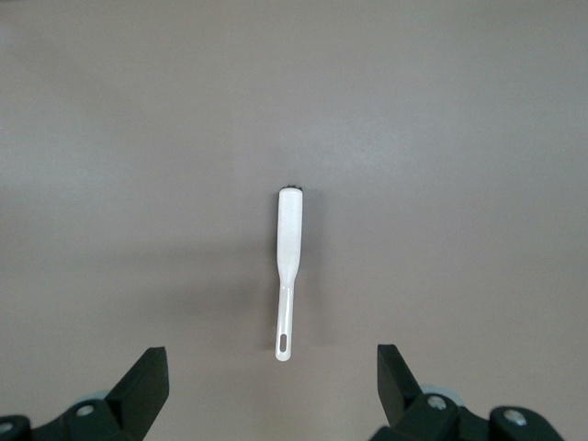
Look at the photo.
* **the beige brush located at <288, 248> depth:** 582 mm
* **the spot at pixel <445, 389> distance from the beige brush located at <288, 248>:** 393 mm
* **depth at the spot at pixel <445, 389>:** 647 mm
* **real distance the spot at pixel <214, 277> to the spot at pixel <535, 272>:** 569 mm
* **camera depth of the spot at pixel <311, 258>:** 630 mm
